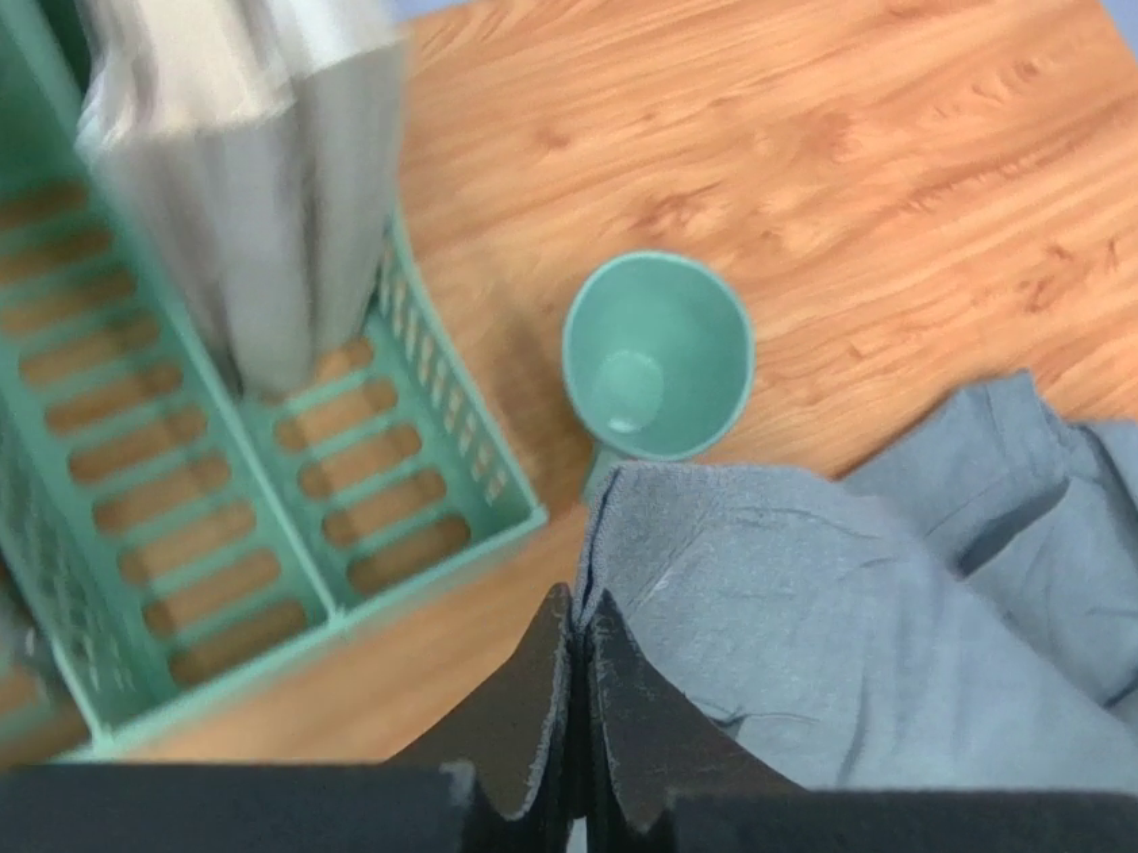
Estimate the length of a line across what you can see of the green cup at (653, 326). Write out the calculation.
Actual size ≈ 9.4 cm
Endpoints: (642, 252), (674, 460)
Size in the image = √((674 − 642)² + (460 − 252)²) = 210 px
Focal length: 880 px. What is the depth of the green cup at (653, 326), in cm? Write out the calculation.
Distance = focal length × actual size ÷ size in the image = 880 × 9.4 ÷ 210 = 39.4 cm
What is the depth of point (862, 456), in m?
0.461
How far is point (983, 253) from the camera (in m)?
0.507
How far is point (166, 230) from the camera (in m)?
0.237
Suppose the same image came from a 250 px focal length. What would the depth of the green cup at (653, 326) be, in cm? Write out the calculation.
Distance = focal length × actual size ÷ size in the image = 250 × 9.4 ÷ 210 = 11.2 cm
